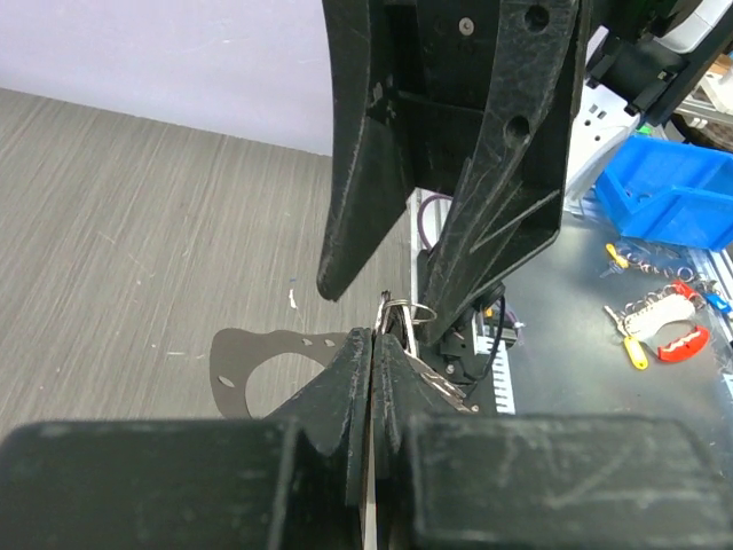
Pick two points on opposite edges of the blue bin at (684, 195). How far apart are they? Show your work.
True span: about 18.5 cm
Opposite edges: (678, 246), (697, 146)
Span in pixels = sqrt((697 - 678)^2 + (246 - 146)^2) = 102 px
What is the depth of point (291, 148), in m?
0.808
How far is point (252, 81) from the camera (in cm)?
72.7
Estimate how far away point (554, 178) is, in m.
0.185
